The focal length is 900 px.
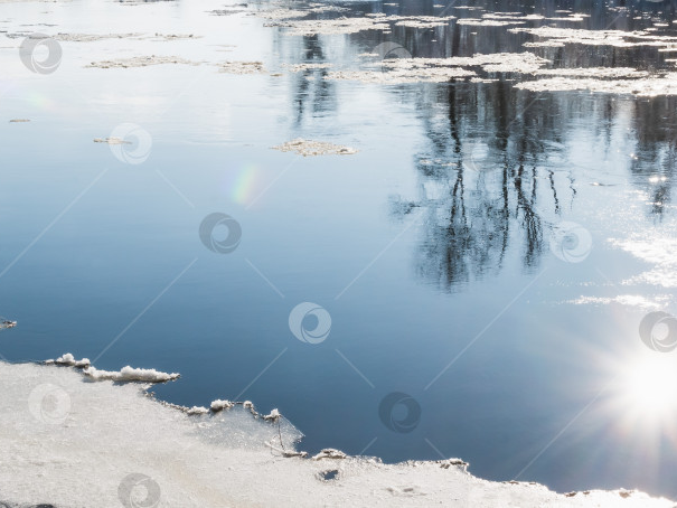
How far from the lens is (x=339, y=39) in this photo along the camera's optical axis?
32773 millimetres

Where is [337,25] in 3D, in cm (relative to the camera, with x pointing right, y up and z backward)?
(-4, 971, -3841)

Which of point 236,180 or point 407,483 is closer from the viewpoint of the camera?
point 407,483

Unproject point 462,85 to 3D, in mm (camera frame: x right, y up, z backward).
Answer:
(3042, 4124, -22054)

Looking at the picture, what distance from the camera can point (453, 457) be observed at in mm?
6329

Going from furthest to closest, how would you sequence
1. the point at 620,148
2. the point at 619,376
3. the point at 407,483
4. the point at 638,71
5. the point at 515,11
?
1. the point at 515,11
2. the point at 638,71
3. the point at 620,148
4. the point at 619,376
5. the point at 407,483

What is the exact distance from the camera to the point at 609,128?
1663cm

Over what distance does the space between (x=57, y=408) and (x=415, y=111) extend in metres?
13.1

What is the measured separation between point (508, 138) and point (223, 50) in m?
16.5

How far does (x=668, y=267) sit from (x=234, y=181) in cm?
650

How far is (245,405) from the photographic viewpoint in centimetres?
703

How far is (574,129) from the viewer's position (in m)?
16.6

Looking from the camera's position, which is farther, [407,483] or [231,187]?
[231,187]

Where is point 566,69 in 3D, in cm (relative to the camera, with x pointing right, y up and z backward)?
(614, 495, -2412)

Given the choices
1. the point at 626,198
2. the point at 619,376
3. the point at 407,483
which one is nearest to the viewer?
the point at 407,483

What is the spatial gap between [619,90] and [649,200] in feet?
30.7

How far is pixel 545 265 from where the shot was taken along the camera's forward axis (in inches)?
386

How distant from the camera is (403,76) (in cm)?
2412

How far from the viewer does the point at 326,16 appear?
1731 inches

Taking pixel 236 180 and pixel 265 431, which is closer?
pixel 265 431

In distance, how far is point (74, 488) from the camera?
233 inches

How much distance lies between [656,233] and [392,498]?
6267 millimetres

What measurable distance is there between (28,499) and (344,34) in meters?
30.5
